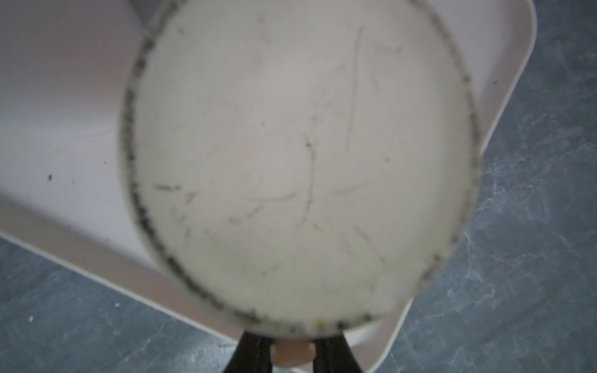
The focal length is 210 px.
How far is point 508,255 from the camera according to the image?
0.156 m

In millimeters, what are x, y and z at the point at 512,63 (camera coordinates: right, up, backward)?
(149, 77, -140)

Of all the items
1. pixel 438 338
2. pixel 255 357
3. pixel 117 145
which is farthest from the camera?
pixel 438 338

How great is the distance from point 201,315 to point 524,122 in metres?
0.254

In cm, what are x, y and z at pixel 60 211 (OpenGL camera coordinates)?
(-13.2, -1.4, -11.9)

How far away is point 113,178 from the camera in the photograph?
12.1 cm

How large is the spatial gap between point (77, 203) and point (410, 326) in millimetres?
227

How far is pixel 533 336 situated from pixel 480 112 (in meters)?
0.167

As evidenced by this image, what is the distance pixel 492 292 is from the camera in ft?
0.510

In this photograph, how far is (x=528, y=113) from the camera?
0.504 feet

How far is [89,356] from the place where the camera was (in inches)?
4.98

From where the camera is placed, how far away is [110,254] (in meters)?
0.122

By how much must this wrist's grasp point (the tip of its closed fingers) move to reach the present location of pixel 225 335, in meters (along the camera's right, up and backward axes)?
(-0.037, -0.031, -0.027)

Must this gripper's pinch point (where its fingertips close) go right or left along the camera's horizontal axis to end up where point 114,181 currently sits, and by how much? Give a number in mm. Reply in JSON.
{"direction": "left", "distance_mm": 102}

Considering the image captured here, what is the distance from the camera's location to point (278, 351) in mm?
62

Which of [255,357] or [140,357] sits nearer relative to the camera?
[255,357]

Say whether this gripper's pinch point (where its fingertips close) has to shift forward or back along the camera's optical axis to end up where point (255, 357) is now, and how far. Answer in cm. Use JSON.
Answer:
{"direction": "back", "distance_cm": 3.5}

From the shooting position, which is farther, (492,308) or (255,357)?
(492,308)

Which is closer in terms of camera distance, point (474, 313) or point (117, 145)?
point (117, 145)

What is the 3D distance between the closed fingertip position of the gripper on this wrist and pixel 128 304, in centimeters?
10.6

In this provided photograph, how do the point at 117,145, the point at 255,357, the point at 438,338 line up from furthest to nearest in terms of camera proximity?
the point at 438,338 > the point at 117,145 > the point at 255,357

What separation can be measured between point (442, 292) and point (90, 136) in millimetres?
247

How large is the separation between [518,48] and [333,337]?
20.6 cm

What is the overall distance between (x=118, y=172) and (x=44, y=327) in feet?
0.320

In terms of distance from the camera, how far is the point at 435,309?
0.494ft

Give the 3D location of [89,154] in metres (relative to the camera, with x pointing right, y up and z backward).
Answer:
(-0.116, 0.017, -0.120)

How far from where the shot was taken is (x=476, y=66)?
5.68 inches
